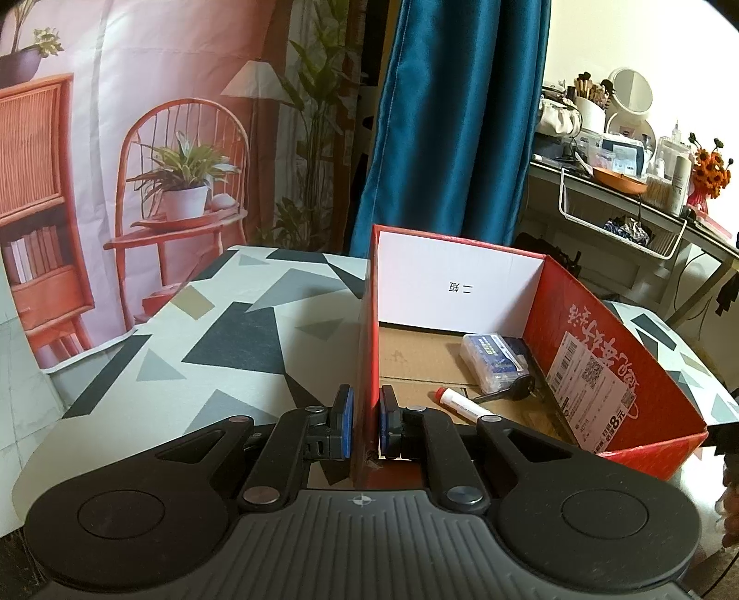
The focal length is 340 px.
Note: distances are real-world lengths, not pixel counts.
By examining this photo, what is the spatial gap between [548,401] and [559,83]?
117.9 centimetres

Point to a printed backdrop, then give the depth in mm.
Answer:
(138,138), 630 mm

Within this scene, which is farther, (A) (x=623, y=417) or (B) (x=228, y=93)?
(B) (x=228, y=93)

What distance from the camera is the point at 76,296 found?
2.076ft

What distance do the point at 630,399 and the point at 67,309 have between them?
103.2 cm

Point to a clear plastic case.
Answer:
[495,357]

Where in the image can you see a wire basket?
(623, 221)

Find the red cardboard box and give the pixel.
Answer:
(366, 323)

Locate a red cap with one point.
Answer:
(439,394)

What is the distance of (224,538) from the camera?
0.151 feet

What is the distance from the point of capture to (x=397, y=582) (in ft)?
0.128

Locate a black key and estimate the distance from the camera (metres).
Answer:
[515, 393], 0.333 metres

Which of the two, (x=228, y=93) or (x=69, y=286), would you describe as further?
(x=228, y=93)

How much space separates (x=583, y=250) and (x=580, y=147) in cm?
46.0

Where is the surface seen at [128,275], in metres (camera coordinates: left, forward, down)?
(0.618, 0.755, -0.095)

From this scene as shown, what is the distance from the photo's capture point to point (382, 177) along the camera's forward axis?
575 mm

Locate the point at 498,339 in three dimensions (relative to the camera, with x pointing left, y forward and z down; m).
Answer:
(-0.157, 0.380, 0.033)

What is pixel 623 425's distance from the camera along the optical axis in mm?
215

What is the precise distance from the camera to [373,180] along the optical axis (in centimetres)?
57.3

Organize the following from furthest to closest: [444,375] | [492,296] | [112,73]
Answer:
[112,73] > [492,296] > [444,375]

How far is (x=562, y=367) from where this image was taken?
0.334 m

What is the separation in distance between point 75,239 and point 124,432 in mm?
651

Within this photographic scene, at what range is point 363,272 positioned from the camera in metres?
0.581
